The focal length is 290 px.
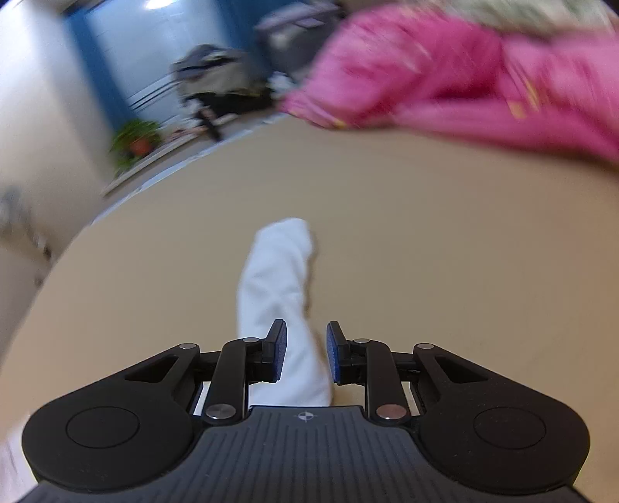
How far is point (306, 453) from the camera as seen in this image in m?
0.047

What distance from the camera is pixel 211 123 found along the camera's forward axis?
1.706 metres

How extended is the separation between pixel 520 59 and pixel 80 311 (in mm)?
1198

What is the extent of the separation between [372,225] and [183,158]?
5.913 feet

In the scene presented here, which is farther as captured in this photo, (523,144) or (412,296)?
(523,144)

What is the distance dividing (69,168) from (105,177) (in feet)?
1.042

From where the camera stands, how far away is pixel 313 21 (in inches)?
60.20

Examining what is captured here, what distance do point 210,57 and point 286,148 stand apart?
1.608m

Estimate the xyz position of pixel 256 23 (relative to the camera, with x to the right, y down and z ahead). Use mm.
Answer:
(-473, -2125, 1899)

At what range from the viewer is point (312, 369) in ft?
0.806

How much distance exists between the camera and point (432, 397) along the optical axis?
0.220 feet

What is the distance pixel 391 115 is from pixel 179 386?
0.780 m

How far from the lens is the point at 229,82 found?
1.813m

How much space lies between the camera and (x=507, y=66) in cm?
43.4

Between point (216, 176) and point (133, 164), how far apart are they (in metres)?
1.591

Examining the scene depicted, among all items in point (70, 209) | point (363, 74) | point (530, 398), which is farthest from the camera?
point (70, 209)

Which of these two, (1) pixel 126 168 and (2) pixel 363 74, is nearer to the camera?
(2) pixel 363 74

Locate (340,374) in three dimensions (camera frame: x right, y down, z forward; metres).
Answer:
(0.010, 0.039, 0.096)

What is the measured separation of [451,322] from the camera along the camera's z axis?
0.250 metres

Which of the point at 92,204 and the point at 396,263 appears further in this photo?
the point at 92,204

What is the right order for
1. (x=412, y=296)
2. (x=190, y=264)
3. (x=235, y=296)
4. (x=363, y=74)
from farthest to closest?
(x=363, y=74) → (x=190, y=264) → (x=235, y=296) → (x=412, y=296)

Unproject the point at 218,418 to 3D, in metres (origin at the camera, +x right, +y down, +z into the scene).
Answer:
(-0.020, 0.034, 0.055)

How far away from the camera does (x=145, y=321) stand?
42.2cm
